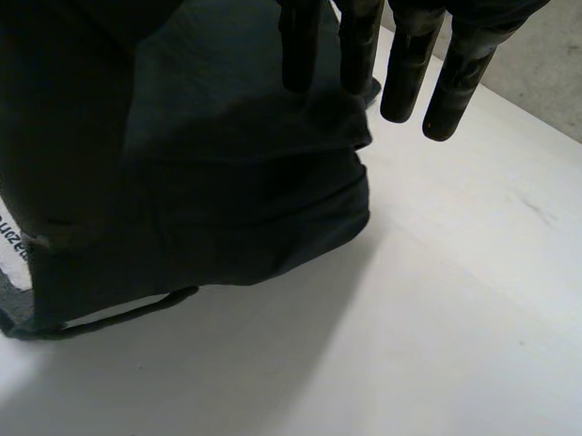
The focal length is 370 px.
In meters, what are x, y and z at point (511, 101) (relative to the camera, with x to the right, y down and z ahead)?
(0.389, -0.205, 0.650)

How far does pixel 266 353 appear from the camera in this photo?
154 mm

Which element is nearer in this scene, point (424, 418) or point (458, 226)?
point (424, 418)

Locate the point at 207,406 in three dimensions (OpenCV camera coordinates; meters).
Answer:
(-0.031, 0.070, 0.136)

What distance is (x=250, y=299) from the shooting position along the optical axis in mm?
170

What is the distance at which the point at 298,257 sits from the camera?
7.48 inches

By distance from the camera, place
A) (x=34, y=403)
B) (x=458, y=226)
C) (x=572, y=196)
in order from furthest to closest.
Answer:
(x=572, y=196) → (x=458, y=226) → (x=34, y=403)

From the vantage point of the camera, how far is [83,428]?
4.89 inches

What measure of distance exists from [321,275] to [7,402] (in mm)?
134

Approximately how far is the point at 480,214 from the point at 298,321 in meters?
0.209

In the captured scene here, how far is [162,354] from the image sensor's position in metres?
0.143

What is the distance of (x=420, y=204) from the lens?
0.277m

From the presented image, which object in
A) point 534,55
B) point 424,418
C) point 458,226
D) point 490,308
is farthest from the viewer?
point 534,55

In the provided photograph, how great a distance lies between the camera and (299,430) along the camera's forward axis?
0.459 feet

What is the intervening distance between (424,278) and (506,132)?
0.381 meters

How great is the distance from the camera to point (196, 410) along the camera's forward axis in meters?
0.135

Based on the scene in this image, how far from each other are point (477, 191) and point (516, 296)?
0.116 metres

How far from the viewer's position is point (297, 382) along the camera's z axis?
15.1 cm

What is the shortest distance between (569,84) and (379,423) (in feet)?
2.253

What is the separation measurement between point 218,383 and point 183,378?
13mm

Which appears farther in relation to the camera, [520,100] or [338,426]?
[520,100]

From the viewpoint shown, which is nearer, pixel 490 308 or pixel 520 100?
pixel 490 308

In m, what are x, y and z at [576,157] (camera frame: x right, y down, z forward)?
(0.424, -0.090, 0.549)
